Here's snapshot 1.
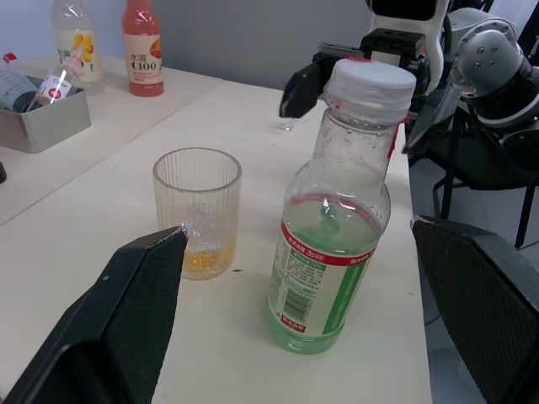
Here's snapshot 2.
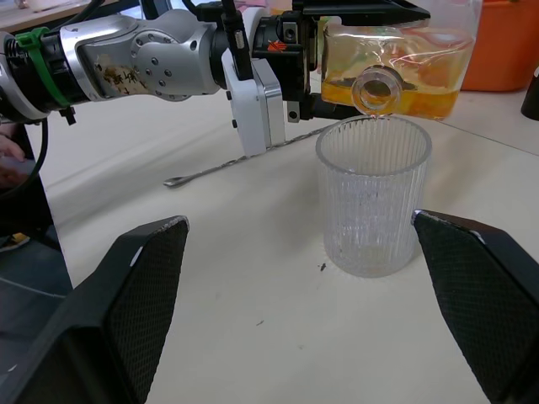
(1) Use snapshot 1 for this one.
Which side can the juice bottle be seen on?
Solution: left
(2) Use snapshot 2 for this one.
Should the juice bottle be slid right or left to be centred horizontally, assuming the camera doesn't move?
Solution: left
